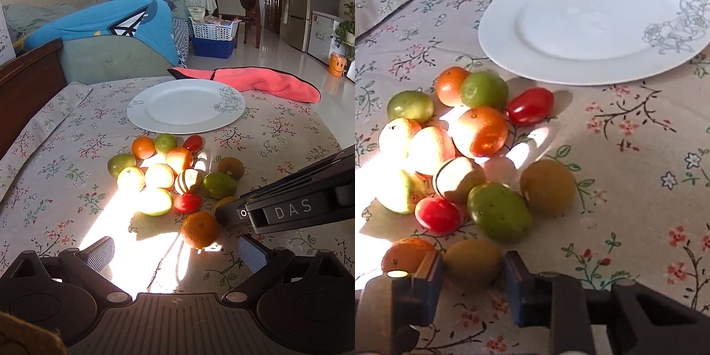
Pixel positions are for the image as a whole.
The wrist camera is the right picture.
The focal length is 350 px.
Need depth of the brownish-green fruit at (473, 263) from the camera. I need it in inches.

Approximately 5.5 in.

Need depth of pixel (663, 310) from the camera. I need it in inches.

Approximately 3.1 in.

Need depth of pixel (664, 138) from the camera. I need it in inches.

Approximately 7.7 in.

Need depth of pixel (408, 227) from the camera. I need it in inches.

Approximately 8.0 in.

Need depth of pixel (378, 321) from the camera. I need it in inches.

Approximately 2.6 in.

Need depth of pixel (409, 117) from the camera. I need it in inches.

Approximately 9.3 in.

